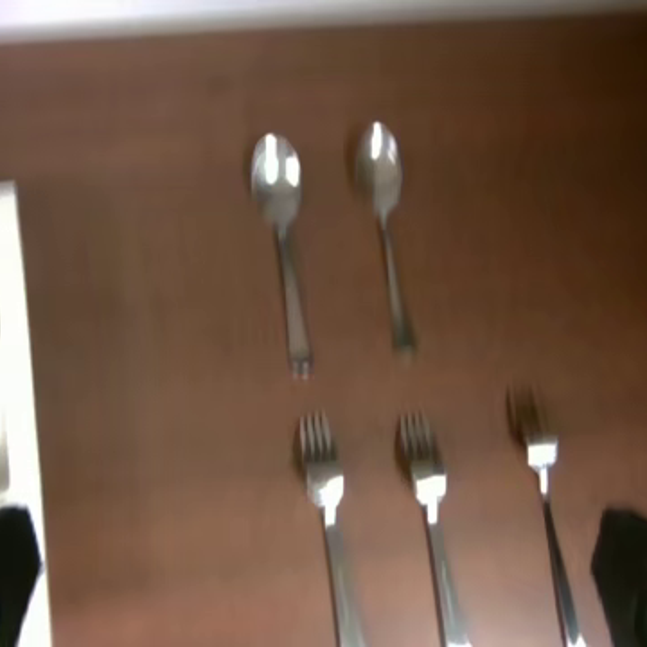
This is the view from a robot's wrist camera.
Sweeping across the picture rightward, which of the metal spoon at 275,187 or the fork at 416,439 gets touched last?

the fork

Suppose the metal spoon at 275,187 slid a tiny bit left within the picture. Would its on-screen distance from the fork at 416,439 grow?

yes

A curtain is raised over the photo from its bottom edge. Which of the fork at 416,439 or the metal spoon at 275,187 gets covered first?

the fork

